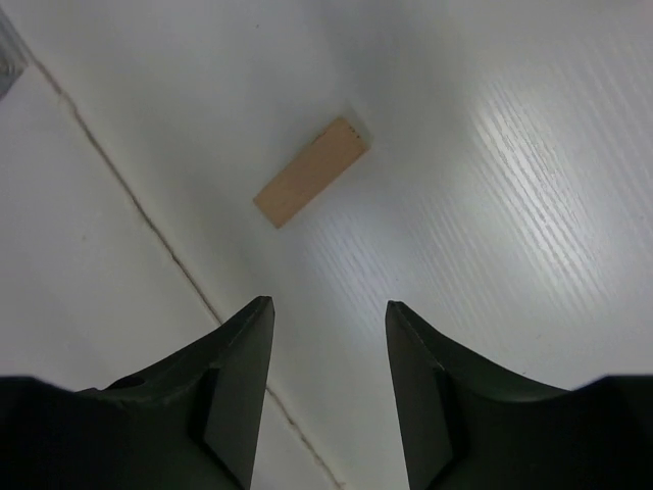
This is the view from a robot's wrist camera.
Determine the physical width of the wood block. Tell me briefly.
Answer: 0.024m, roughly.
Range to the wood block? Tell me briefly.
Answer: Looks like 0.224m.
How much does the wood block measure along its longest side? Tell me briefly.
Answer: I'd put the wood block at 0.074m.
